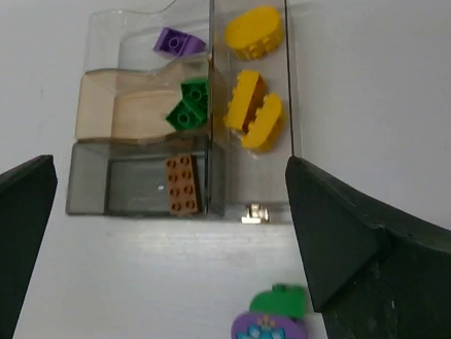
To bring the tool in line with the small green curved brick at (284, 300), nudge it right.
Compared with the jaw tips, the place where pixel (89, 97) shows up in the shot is higher.
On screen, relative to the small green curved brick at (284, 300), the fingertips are higher.
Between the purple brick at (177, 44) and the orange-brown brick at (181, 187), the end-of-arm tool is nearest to the orange-brown brick.
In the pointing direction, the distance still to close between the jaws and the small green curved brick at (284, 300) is 2.1 cm.
